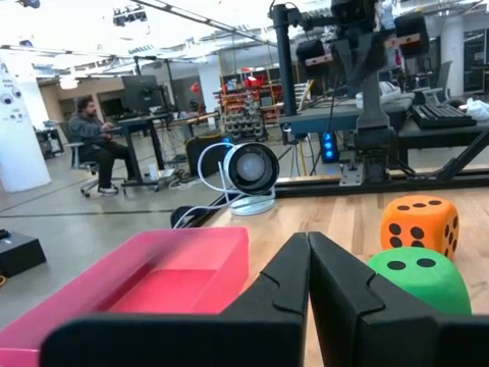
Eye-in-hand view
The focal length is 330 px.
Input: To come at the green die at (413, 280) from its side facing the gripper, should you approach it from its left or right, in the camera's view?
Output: left
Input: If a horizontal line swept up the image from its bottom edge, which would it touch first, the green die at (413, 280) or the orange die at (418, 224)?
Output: the green die
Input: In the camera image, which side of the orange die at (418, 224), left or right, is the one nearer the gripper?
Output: left
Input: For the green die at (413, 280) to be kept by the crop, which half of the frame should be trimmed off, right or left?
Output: left
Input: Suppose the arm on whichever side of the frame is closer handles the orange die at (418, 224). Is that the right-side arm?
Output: yes
